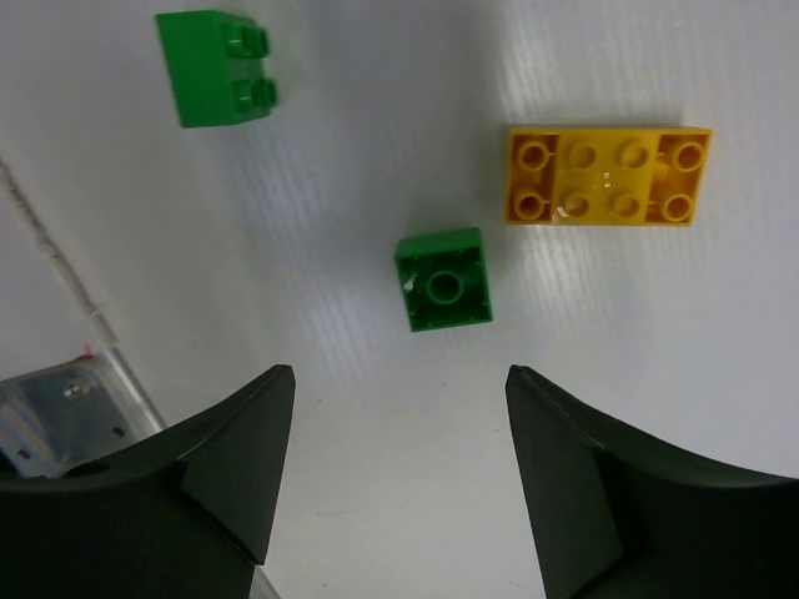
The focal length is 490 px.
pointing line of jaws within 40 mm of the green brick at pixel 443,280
Yes
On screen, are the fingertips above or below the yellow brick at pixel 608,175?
Below
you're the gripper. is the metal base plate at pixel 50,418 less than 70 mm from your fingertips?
No
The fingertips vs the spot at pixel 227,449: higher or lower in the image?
Higher
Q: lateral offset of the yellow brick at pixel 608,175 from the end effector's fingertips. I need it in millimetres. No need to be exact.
Right 68 mm
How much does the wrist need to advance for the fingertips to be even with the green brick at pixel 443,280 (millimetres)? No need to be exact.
45 mm
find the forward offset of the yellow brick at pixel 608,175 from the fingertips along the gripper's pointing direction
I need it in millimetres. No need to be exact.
54 mm
